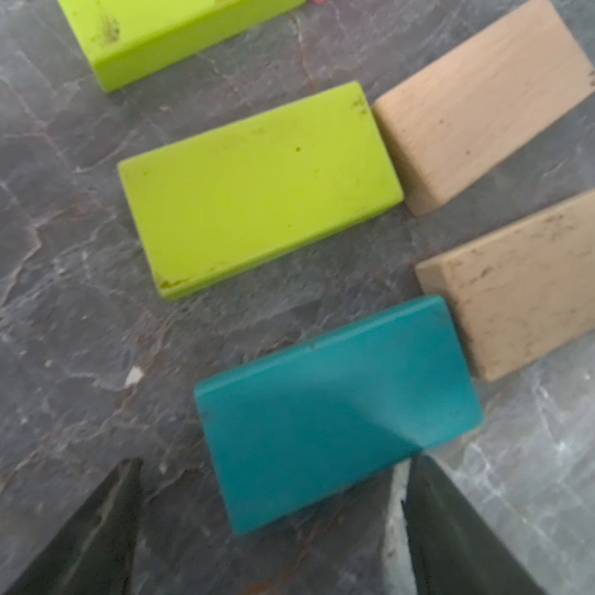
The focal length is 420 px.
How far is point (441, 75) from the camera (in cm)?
10.6
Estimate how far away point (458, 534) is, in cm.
7.2
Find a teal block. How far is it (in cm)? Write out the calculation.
Pixel: (334, 408)
Endpoints: (212, 461), (466, 364)
Size in the image = √((466 - 212)² + (461 - 364)²) = 272 px
Real size ≈ 6.1 cm
Depth = focal length · real size / size in the image = 420 · 6.1 / 272 = 9.4 cm
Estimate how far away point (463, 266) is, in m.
0.105
